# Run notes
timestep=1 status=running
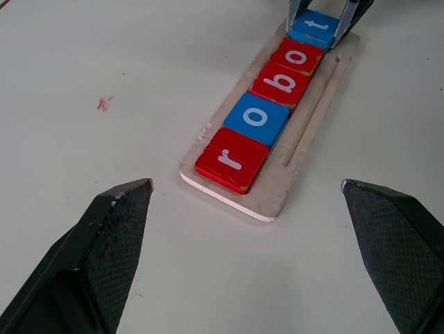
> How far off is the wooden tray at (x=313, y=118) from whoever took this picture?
0.179 meters
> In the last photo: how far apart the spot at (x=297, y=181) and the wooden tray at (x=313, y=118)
0.049 meters
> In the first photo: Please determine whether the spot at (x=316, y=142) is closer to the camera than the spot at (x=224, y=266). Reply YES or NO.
NO
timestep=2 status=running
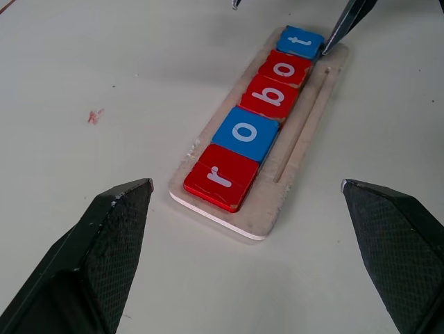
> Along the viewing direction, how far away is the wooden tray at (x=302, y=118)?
0.182 meters
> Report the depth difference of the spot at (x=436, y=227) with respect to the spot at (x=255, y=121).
-0.108 meters
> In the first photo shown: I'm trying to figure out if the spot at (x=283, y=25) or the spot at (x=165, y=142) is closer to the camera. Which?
the spot at (x=165, y=142)
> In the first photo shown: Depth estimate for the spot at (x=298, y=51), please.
0.200 meters
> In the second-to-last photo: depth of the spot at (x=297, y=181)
0.158 meters
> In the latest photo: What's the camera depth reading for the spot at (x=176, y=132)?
0.177 meters
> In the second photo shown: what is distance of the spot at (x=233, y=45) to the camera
0.221 meters
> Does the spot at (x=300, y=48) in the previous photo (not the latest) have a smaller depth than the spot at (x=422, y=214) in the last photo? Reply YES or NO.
NO
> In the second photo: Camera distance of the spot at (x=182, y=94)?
0.194 meters
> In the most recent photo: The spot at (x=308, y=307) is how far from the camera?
0.126 meters
